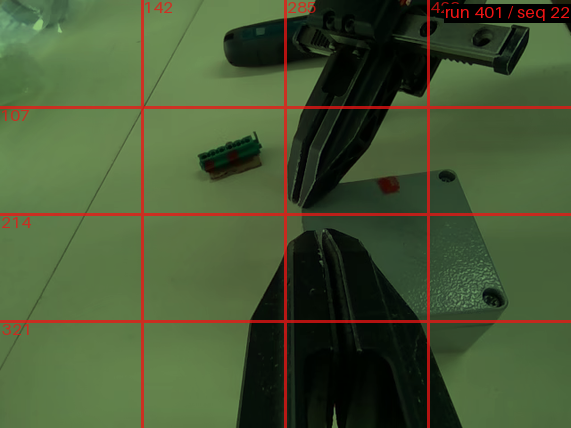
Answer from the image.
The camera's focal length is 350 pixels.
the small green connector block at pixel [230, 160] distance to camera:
0.272 meters.
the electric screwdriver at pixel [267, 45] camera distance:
0.328 meters.
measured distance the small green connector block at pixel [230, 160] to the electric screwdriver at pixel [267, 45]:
0.134 meters.
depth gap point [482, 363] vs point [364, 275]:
0.101 meters.
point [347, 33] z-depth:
0.141 meters.
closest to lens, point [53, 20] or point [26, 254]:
Point [26, 254].
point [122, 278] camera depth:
0.239 meters.
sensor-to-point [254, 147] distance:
0.274 meters.
